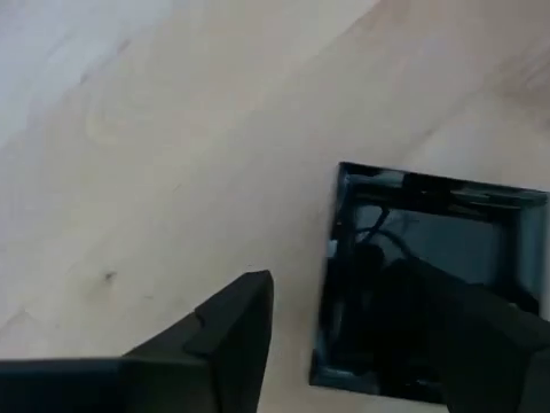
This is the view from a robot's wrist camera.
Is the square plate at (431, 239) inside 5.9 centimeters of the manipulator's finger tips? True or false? true
